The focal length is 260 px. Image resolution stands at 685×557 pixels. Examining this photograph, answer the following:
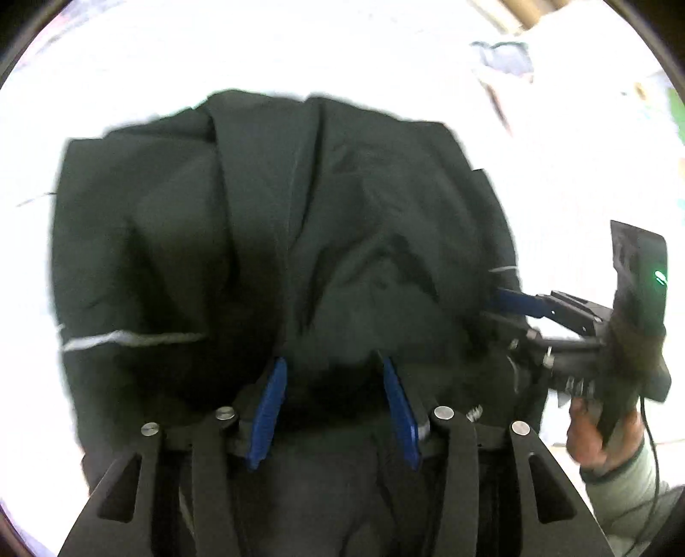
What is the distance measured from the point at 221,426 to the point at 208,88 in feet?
1.048

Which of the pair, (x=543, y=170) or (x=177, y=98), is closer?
(x=177, y=98)

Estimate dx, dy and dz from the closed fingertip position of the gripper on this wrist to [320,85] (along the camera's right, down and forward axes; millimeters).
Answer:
(-23, -308, 141)

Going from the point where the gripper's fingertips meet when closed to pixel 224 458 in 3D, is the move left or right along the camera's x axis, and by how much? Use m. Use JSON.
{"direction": "left", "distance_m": 0.030}

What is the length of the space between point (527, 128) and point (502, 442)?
745 mm

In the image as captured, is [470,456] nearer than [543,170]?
Yes

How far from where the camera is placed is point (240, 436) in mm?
67

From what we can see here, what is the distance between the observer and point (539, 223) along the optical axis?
1.506 feet

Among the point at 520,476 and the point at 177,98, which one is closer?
the point at 520,476

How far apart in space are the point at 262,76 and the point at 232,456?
1.196ft

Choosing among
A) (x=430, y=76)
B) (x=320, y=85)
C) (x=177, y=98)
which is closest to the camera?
(x=177, y=98)

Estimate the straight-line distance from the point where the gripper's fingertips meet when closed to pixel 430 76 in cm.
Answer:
61.2

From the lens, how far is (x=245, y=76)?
22.6 cm

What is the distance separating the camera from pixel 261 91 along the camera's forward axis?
0.763ft

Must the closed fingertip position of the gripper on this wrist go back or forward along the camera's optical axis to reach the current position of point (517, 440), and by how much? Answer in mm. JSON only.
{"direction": "back", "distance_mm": 74}

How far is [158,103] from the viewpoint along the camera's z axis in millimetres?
173

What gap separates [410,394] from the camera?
85mm

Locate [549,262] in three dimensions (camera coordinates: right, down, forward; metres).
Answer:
(0.472, -0.065, 0.448)

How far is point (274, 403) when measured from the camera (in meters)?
0.092

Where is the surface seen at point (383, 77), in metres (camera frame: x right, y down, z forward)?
(0.079, -0.367, 0.338)

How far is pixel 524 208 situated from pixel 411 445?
0.583 meters

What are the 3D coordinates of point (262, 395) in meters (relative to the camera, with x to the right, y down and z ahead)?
(-0.026, 0.036, 0.085)

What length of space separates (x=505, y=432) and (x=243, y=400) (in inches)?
3.54

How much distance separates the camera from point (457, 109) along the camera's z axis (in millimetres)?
417

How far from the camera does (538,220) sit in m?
0.459

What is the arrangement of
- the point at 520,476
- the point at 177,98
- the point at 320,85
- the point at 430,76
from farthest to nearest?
the point at 430,76 → the point at 320,85 → the point at 177,98 → the point at 520,476

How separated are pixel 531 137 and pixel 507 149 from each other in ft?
0.304
